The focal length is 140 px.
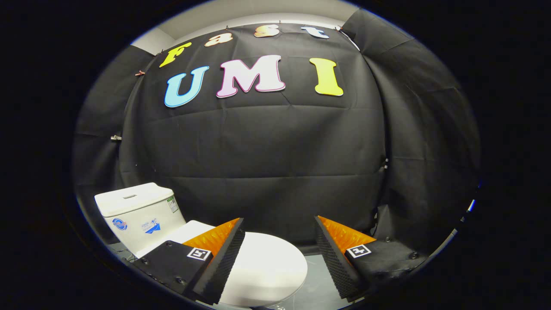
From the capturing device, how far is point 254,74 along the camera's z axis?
2.025 ft

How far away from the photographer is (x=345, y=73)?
0.609 meters

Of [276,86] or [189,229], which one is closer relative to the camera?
[189,229]

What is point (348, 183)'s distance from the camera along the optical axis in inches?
26.65

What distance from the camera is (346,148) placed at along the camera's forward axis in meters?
0.657

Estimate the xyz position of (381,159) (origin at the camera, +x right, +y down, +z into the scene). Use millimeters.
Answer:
(589, -12, 662)

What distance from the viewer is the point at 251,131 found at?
65.1cm

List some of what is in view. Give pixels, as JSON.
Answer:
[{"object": "lid", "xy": [262, 267]}, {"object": "floor", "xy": [318, 288]}]

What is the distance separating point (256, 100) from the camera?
63.6 cm

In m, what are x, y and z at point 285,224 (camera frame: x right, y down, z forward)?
(0.036, 0.397, 0.697)

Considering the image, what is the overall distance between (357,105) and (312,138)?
353mm

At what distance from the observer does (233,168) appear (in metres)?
0.663

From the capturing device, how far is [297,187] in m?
0.676

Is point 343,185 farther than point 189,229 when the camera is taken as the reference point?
Yes

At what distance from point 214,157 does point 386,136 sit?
3.163 feet

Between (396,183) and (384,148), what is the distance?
0.242 metres

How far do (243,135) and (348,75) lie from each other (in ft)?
2.372

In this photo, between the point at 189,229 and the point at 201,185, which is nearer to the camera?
the point at 189,229
